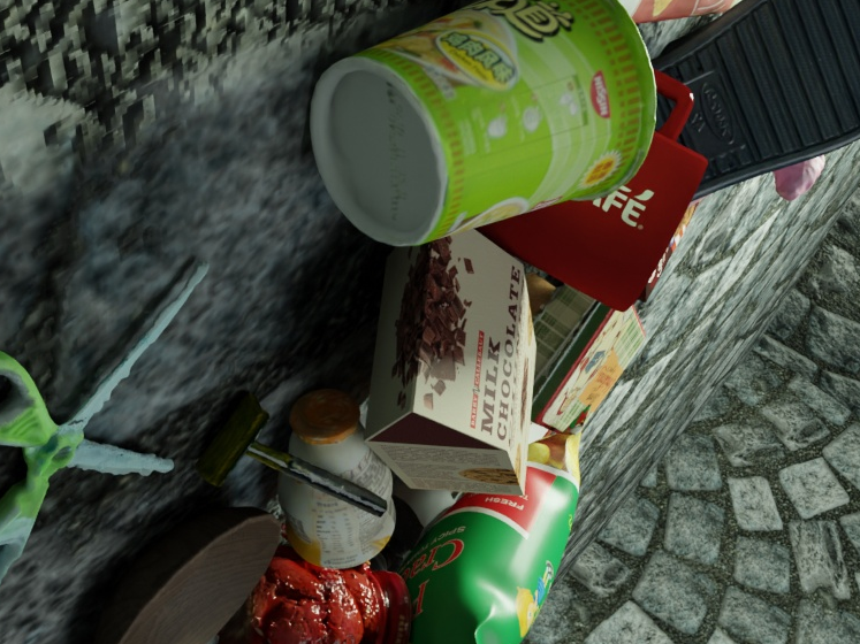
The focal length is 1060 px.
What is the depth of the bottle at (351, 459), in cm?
57.9
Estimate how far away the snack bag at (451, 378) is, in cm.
54.5
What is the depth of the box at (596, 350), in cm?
80.6
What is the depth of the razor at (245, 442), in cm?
52.0
